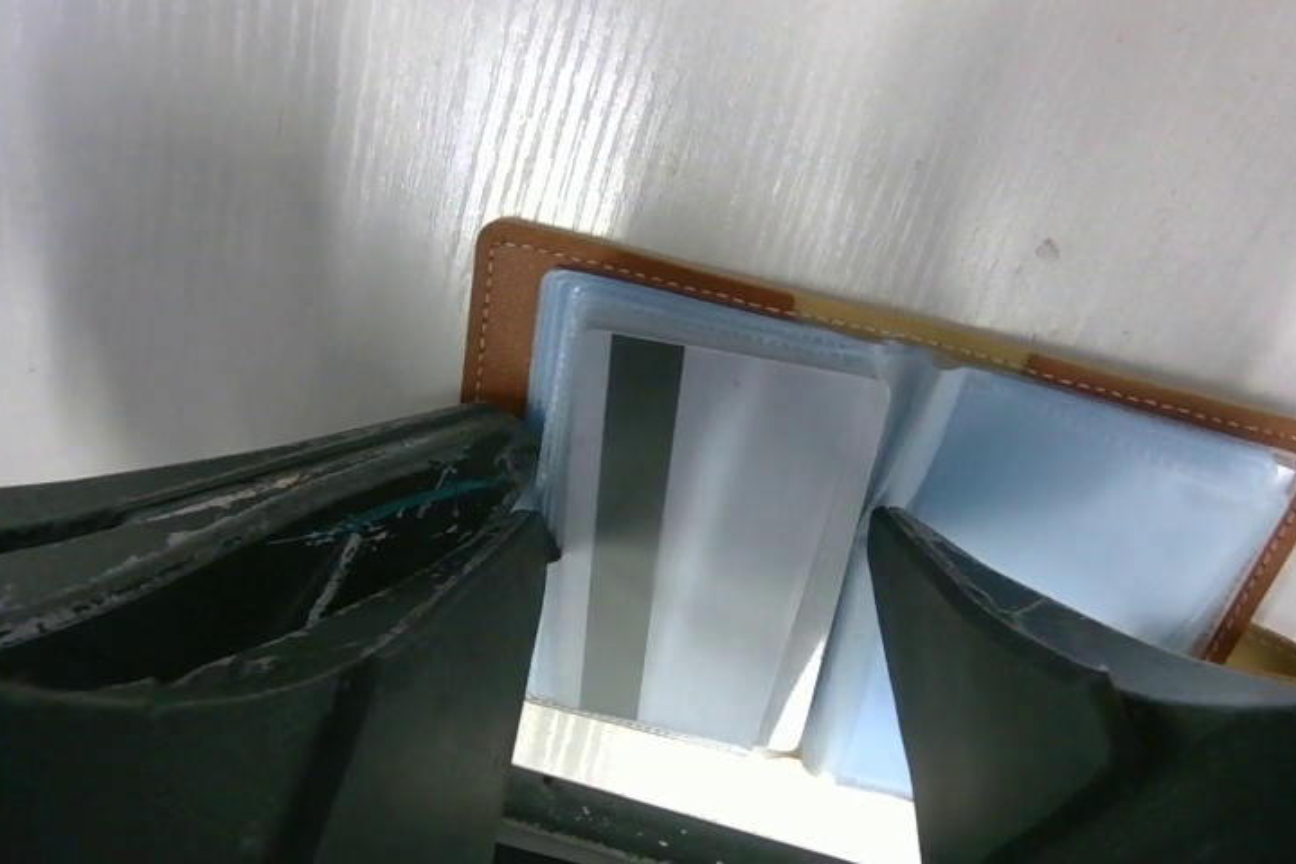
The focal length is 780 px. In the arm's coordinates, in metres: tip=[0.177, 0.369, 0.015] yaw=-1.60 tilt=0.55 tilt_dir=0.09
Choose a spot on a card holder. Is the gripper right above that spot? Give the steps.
Card holder: pixel (751, 409)
Where the gripper would land: (705, 515)
Error right in the picture ≈ 0.009 m
Error up in the picture ≈ 0.022 m
Picture right, in the arm's axes = (cos(yaw), sin(yaw)) = (cos(-1.60), sin(-1.60)) = (-0.029, -1.000)
Picture up, in the arm's axes = (-sin(yaw), cos(yaw)) = (1.000, -0.029)
Move = error right * picture right + error up * picture up = 0.009 * (-0.029, -1.000) + 0.022 * (1.000, -0.029) = (0.022, -0.010) m
Goal = tip + move = (0.177, 0.369) + (0.022, -0.010) = (0.199, 0.359) m
Distance to move = sqrt(0.022^2 + (-0.010)^2) = 0.024 m
Lined up (within 0.02 m)? 0.024 >= 0.02, so no
